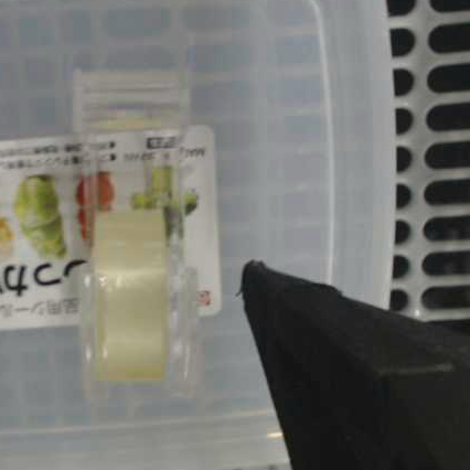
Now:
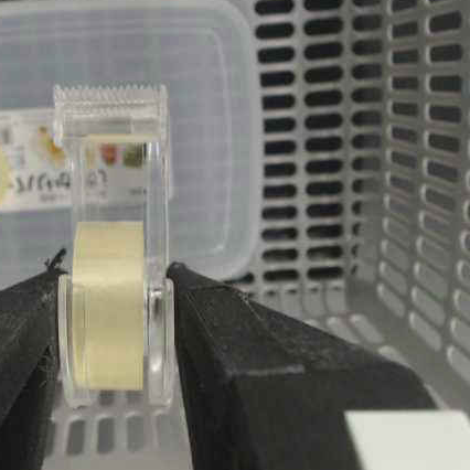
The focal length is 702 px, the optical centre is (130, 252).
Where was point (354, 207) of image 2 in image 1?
out of view
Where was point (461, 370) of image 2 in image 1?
out of view
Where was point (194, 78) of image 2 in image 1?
[262, 85]
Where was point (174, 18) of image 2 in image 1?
out of view
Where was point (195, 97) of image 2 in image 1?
[264, 121]
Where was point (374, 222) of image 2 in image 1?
out of view
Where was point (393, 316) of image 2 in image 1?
out of view
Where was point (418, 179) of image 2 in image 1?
out of view
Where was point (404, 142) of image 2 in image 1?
out of view
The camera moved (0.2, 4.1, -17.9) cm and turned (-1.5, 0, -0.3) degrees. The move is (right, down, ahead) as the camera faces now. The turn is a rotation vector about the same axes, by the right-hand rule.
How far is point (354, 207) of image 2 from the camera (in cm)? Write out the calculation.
Same point in image 1: out of view, so can't triangulate
Depth by eye ≈ 46.9 cm
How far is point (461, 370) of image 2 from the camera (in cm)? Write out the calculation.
Same point in image 1: out of view, so can't triangulate
Depth by eye ≈ 36.1 cm
